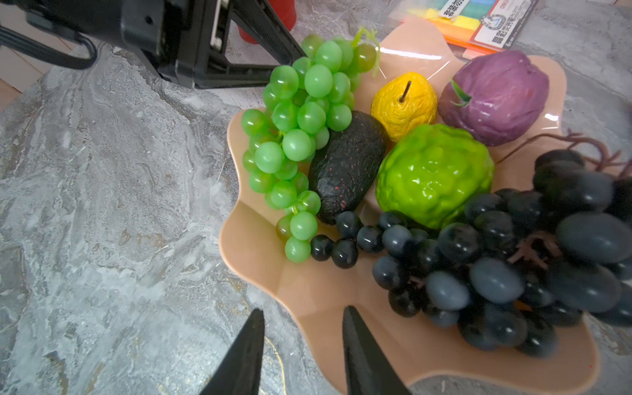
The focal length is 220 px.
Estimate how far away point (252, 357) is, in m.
0.067
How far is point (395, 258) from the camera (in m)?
0.126
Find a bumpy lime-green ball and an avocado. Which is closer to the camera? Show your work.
Bumpy lime-green ball: pixel (437, 168), depth ≈ 12.9 cm
Avocado: pixel (345, 165), depth ≈ 15.8 cm
Comparison: 12.9 < 15.8
Answer: bumpy lime-green ball
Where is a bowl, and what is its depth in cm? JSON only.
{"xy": [314, 288], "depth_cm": 15.3}
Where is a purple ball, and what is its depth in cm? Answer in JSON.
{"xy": [505, 84], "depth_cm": 13.6}
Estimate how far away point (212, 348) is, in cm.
18.3
